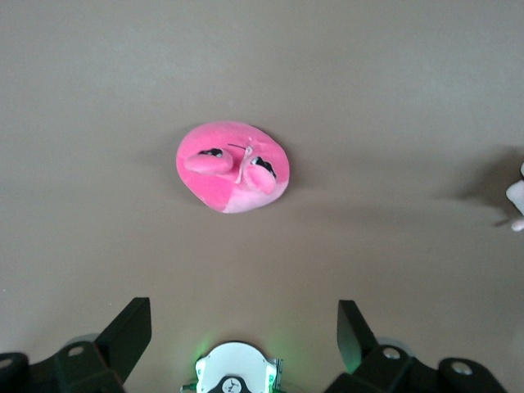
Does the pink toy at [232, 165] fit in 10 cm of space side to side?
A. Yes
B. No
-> B
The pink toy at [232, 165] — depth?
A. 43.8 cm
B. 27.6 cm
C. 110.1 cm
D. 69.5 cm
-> A
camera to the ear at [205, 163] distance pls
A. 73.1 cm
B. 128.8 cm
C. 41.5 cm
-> C
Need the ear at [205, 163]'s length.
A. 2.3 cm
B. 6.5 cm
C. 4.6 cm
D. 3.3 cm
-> B
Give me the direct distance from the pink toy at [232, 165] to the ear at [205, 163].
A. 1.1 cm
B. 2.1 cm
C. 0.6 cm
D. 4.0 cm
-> D
